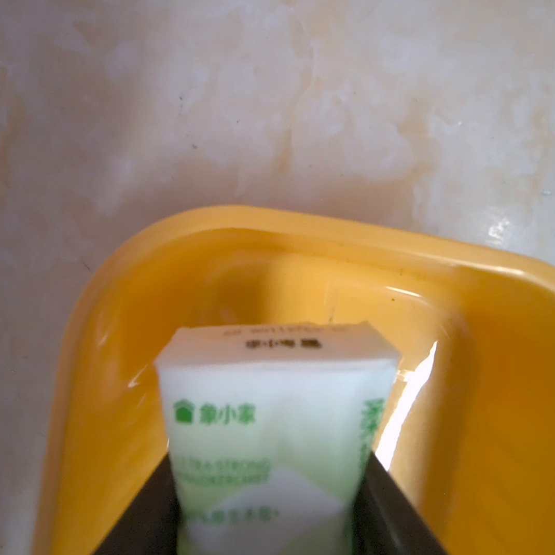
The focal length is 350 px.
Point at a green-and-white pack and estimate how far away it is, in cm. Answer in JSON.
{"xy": [273, 396], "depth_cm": 6.3}
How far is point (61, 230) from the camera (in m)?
0.161
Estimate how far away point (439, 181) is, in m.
0.150
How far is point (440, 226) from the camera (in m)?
0.151
